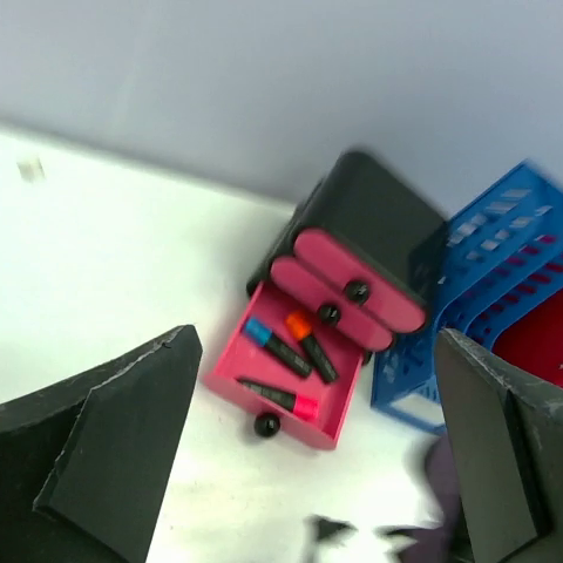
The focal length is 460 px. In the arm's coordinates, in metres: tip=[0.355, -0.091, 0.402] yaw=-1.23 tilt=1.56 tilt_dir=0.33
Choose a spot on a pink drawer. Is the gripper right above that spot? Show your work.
Pink drawer: pixel (289, 275)
Going straight down, the gripper lands at: (83, 532)
Error right in the image ≈ 0.126 m
Error up in the image ≈ 0.278 m
Image right, in the arm's axes = (cos(yaw), sin(yaw)) = (cos(-1.23), sin(-1.23)) = (0.334, -0.942)
Image up, in the arm's axes = (-sin(yaw), cos(yaw)) = (0.942, 0.334)
Move = error right · image right + error up · image up = 0.126 · (0.334, -0.942) + 0.278 · (0.942, 0.334) = (0.304, -0.026) m
Target = tip + move = (0.355, -0.091) + (0.304, -0.026) = (0.659, -0.117) m
Length of the move = √(0.304² + (-0.026)²) = 0.305 m
Lined up (within 0.02 m)? 0.305 ≥ 0.02, so no
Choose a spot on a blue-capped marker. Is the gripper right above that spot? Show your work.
Blue-capped marker: pixel (263, 337)
Going straight down, the gripper lands at: (83, 532)
Error right in the image ≈ 0.134 m
Error up in the image ≈ 0.232 m
Image right, in the arm's axes = (cos(yaw), sin(yaw)) = (cos(-1.23), sin(-1.23)) = (0.334, -0.942)
Image up, in the arm's axes = (-sin(yaw), cos(yaw)) = (0.942, 0.334)
Move = error right · image right + error up · image up = 0.134 · (0.334, -0.942) + 0.232 · (0.942, 0.334) = (0.263, -0.049) m
Target = tip + move = (0.355, -0.091) + (0.263, -0.049) = (0.618, -0.140) m
Length of the move = √(0.263² + (-0.049)²) = 0.268 m
Lined up (within 0.02 m)? 0.268 ≥ 0.02, so no
